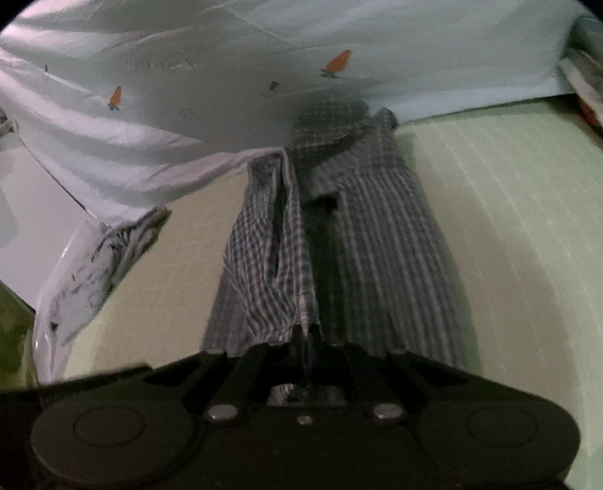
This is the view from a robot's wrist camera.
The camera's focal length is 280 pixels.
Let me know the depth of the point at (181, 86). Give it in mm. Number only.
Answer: 405
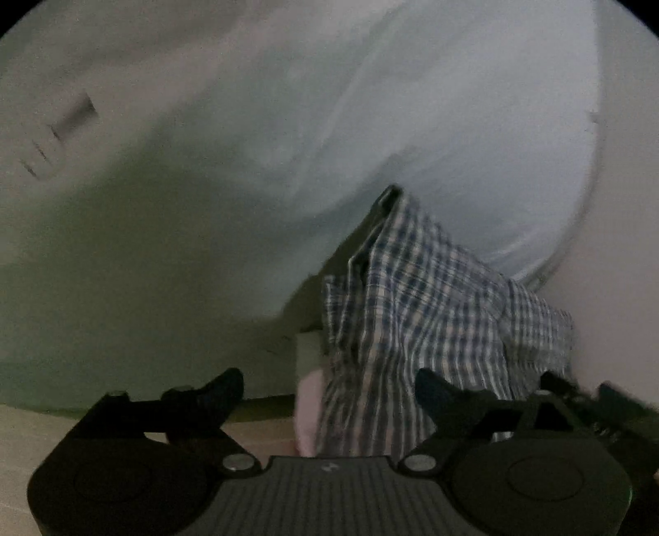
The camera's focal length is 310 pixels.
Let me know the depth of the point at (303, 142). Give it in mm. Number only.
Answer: 181
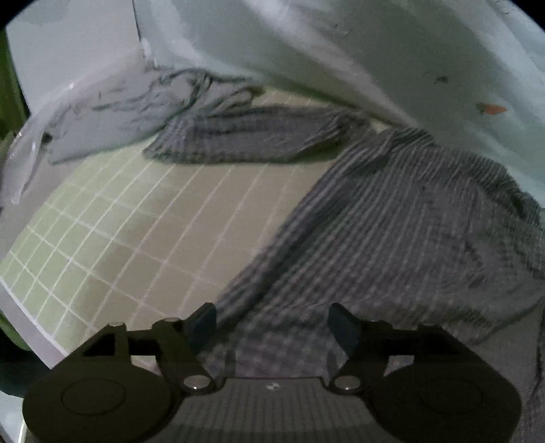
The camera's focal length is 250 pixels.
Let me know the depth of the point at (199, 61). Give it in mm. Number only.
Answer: 486
